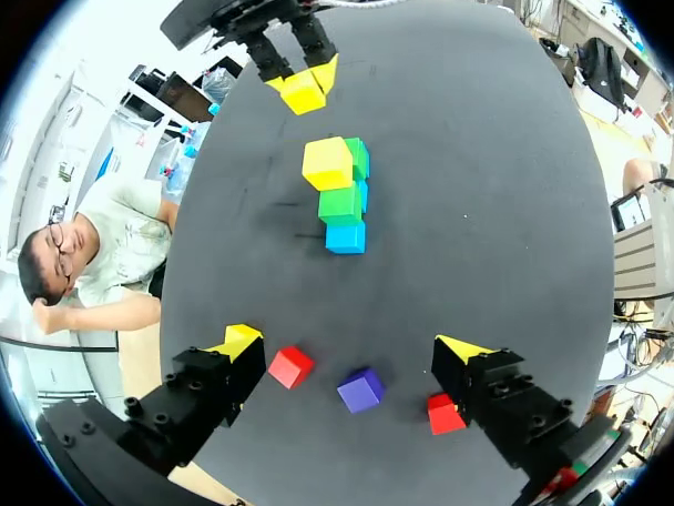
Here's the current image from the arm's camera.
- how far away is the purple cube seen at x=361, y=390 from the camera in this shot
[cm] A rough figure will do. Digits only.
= 18
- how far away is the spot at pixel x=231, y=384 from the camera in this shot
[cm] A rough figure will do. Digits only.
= 7
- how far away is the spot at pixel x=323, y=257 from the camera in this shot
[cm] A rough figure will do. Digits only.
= 24
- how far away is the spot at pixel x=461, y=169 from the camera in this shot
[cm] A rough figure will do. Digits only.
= 21
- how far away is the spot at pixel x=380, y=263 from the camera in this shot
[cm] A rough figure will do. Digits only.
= 22
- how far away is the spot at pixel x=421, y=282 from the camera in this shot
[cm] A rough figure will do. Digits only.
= 20
